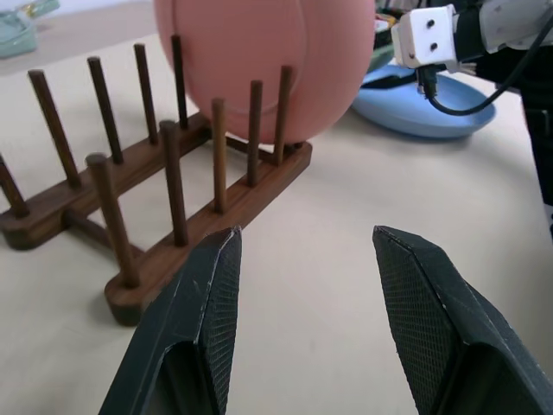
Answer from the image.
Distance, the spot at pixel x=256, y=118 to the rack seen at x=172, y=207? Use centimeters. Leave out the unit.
8.1
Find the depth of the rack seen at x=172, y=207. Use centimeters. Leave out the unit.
18.1
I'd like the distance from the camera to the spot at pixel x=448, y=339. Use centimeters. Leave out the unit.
6.1
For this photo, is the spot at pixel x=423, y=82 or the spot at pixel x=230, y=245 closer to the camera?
spot at pixel x=230, y=245
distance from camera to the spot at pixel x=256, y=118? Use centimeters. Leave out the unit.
22.0
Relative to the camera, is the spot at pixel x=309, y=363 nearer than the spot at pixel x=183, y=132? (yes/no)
yes
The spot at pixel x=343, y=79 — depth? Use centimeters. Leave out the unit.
22.5
